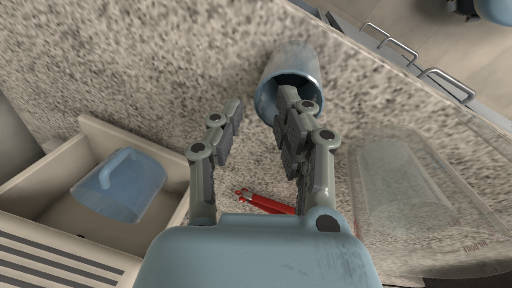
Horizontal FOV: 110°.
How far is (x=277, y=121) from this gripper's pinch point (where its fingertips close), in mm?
16

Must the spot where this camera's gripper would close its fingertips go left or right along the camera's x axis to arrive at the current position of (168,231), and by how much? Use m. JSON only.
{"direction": "left", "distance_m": 0.029}

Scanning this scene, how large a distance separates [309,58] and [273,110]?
5.8 cm

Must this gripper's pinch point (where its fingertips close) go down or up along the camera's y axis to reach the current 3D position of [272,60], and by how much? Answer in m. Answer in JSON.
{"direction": "up", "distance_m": 0.057}

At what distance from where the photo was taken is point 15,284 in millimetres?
190

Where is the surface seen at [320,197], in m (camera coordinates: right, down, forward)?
(0.026, 0.021, 0.071)

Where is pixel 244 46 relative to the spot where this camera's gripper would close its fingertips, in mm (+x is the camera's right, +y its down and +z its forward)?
(-16, -93, 70)

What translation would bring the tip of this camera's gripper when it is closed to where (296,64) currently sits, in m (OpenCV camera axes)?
(0.030, -0.040, -0.002)

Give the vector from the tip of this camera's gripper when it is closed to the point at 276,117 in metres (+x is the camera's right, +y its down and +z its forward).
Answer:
(0.015, 0.001, 0.005)

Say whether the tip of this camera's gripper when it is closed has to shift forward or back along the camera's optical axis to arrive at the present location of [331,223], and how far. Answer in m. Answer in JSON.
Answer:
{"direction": "back", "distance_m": 0.085}

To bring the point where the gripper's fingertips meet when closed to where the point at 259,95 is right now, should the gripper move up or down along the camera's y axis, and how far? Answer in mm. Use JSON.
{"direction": "up", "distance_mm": 22}

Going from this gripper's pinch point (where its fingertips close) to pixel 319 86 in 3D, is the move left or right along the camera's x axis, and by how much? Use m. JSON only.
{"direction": "right", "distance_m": 0.046}

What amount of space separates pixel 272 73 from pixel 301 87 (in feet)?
0.340

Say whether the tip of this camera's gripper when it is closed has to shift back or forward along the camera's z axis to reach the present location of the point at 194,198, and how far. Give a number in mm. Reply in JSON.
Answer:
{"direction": "back", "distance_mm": 62}

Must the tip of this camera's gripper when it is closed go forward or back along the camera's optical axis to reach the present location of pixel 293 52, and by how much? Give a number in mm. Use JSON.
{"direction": "forward", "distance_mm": 21}

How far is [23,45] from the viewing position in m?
0.278

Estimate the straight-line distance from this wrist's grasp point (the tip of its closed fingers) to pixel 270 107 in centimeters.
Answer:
5.0

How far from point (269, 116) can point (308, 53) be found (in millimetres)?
71

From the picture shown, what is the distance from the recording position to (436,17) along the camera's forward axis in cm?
78.2

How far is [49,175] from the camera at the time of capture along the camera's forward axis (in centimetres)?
32.0
